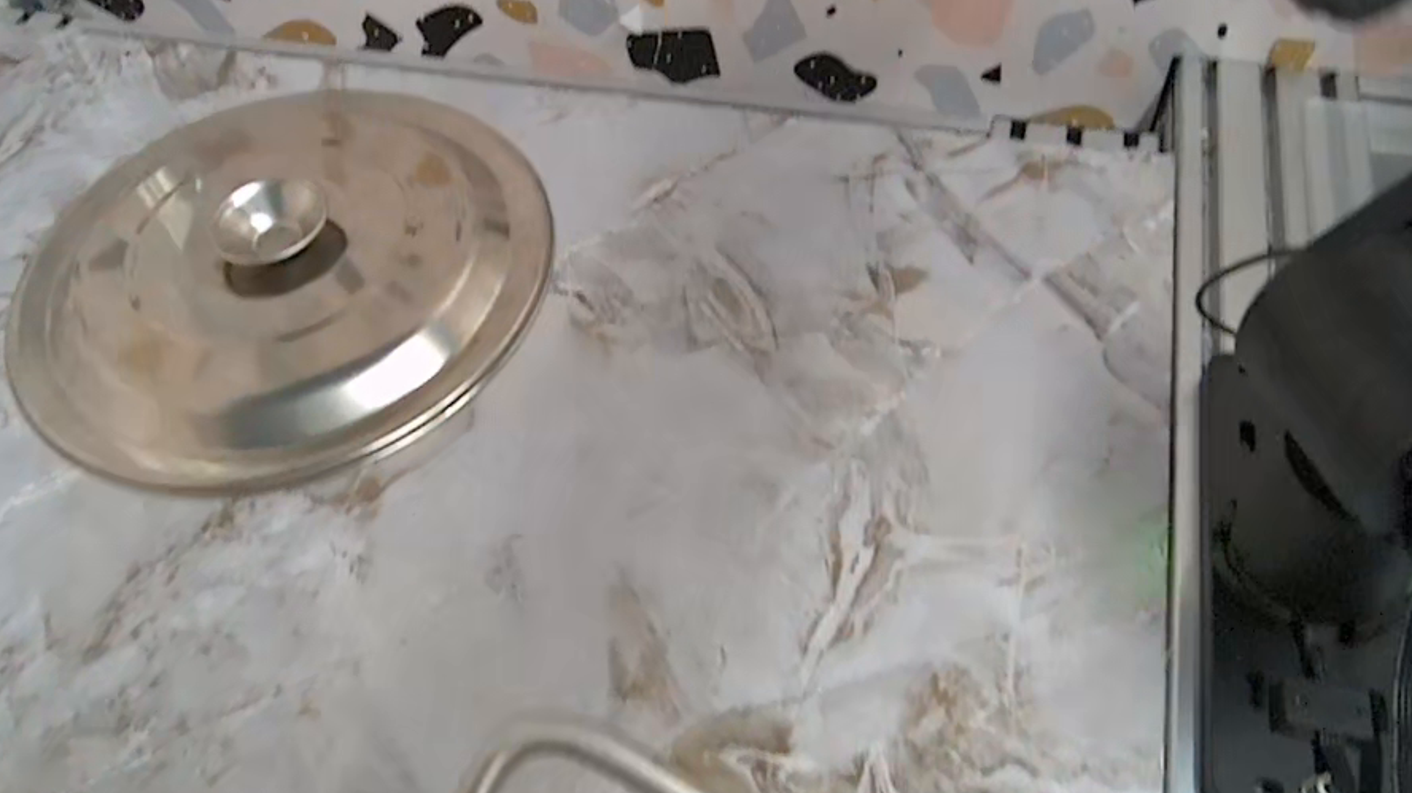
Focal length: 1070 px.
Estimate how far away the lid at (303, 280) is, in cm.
48.9
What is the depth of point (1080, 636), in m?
0.40
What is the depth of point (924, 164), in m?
0.55
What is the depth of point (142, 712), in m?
0.40
